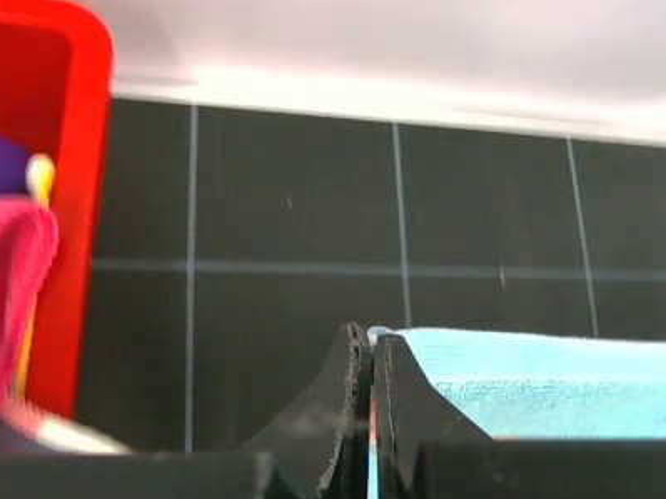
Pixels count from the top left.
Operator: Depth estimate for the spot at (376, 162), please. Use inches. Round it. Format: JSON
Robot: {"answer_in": 14}
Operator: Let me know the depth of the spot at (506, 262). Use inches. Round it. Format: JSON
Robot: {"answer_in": 14}
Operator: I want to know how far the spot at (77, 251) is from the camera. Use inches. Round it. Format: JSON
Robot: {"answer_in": 9}
